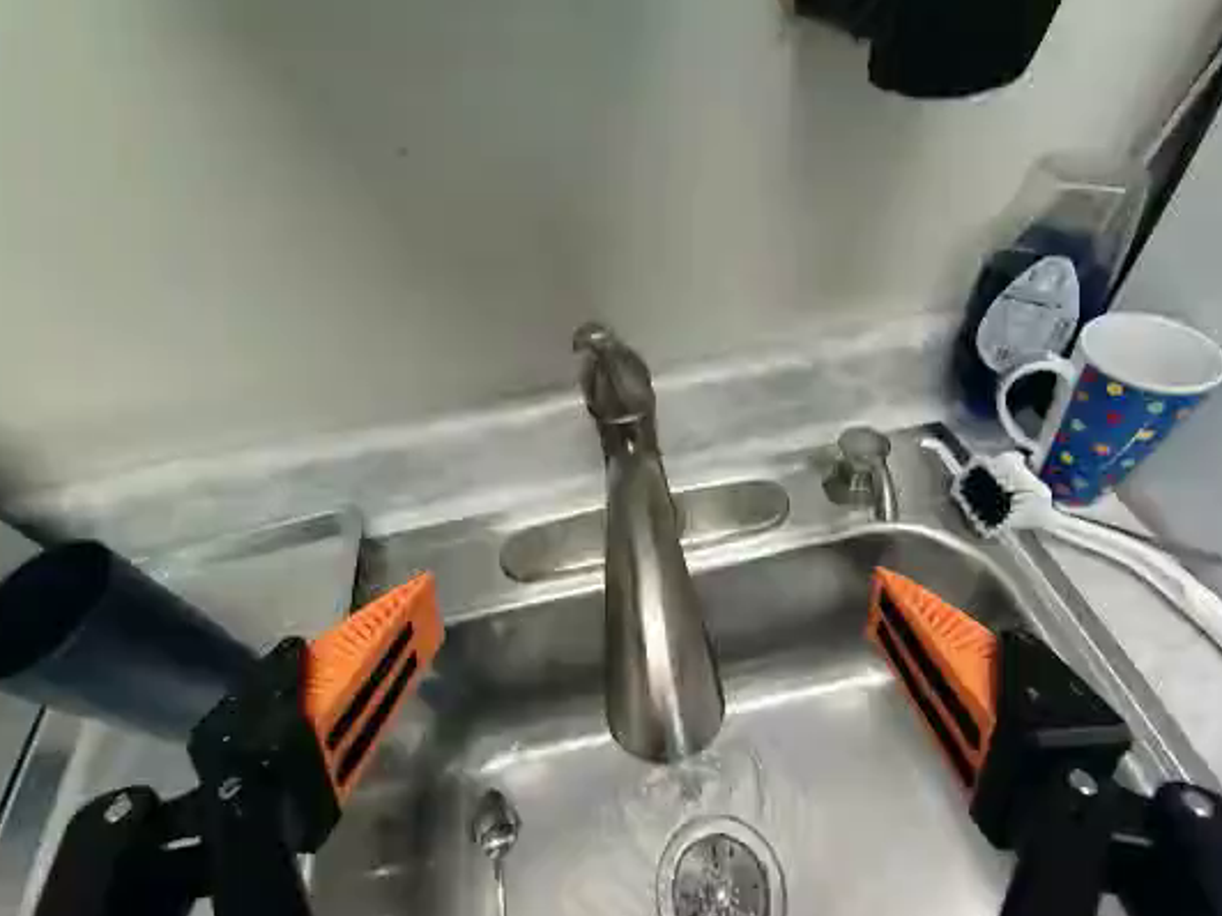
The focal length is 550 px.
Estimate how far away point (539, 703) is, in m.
0.57
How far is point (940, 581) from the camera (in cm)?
48.5
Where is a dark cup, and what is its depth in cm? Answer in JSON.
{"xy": [125, 640], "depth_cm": 31.1}
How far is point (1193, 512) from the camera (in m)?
0.44
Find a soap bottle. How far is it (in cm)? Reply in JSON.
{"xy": [1036, 321], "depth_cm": 43.3}
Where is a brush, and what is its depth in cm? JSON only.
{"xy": [1181, 588], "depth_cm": 39.7}
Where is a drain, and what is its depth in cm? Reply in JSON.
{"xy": [721, 894], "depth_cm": 49.3}
